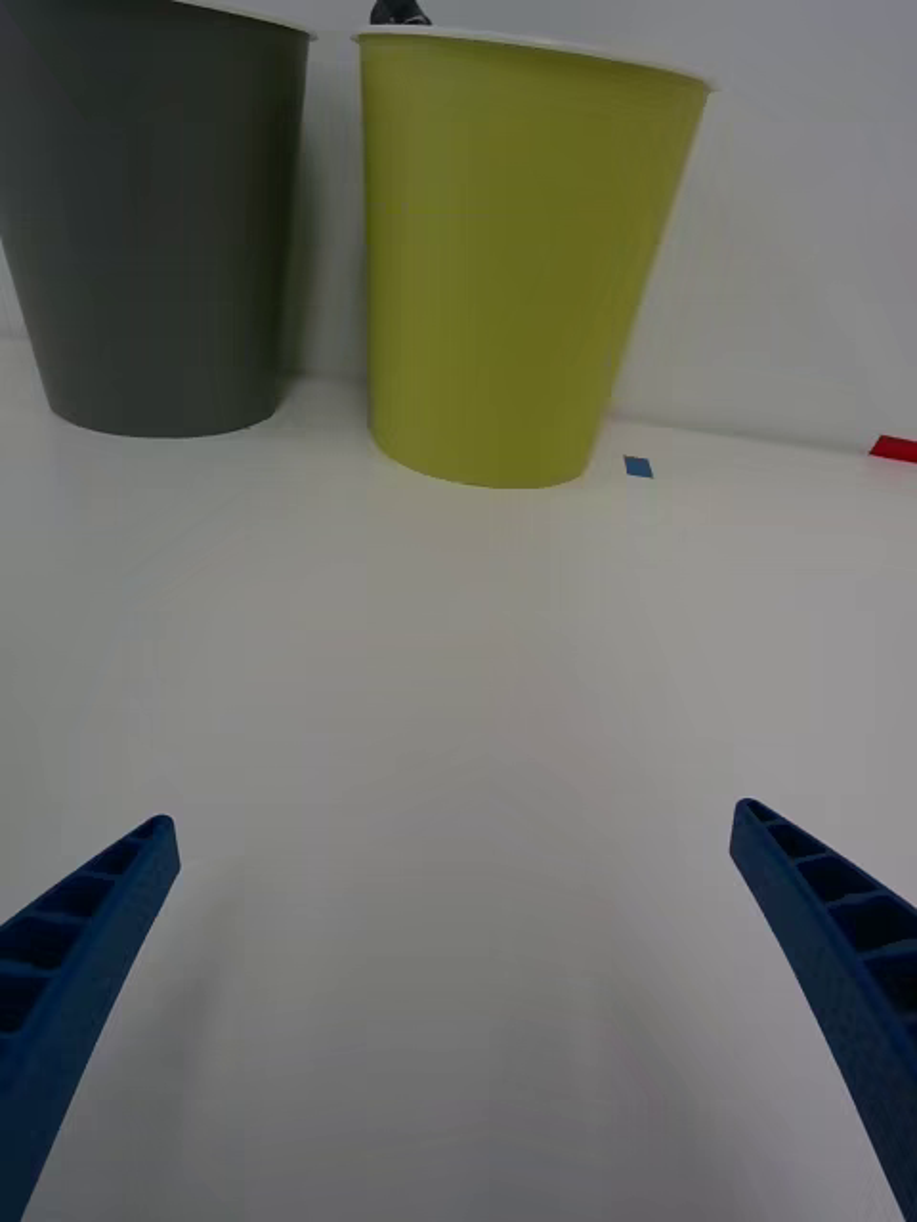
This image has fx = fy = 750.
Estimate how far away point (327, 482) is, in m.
0.460
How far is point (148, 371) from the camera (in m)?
0.457
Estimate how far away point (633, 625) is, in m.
0.364
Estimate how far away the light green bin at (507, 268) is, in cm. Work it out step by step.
True size: about 23.0 cm
Edges: (431, 475), (537, 43)
Apparent size = sqrt((537 - 431)^2 + (475 - 43)^2) = 445 px
Depth = focal length * true size / apparent size = 750 * 23.0 / 445 = 38.8 cm
